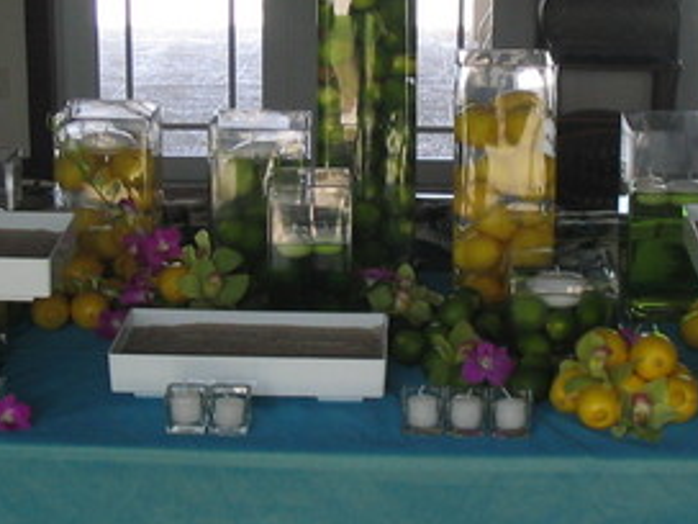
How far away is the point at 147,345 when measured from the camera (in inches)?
84.1

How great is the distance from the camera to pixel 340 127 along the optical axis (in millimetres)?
2471

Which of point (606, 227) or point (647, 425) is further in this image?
point (606, 227)

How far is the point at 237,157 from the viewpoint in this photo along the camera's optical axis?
245 centimetres

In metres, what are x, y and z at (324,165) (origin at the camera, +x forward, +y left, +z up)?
(2.50, 0.04, 0.14)

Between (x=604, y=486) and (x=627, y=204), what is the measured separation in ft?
2.09

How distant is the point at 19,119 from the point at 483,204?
13.7 feet

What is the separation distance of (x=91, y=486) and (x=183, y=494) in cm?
11

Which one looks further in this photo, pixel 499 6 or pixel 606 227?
pixel 499 6

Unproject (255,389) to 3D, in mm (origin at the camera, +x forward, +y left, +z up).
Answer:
(2063, 114, -154)

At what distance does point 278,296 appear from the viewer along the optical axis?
7.59 ft

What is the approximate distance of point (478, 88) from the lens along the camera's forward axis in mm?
2404

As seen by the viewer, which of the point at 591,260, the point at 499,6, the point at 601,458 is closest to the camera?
the point at 601,458

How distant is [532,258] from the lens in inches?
94.0

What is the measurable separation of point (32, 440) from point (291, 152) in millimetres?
681

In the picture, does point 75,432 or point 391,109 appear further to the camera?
point 391,109

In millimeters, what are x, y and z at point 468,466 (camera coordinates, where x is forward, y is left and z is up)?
(1958, -138, -235)

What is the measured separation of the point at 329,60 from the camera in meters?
2.45

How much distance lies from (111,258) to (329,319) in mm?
438

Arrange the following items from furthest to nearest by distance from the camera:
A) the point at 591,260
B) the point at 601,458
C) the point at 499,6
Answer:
the point at 499,6
the point at 591,260
the point at 601,458

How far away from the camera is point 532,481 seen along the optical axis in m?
1.96

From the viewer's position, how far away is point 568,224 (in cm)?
266

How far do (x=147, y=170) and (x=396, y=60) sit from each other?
42cm
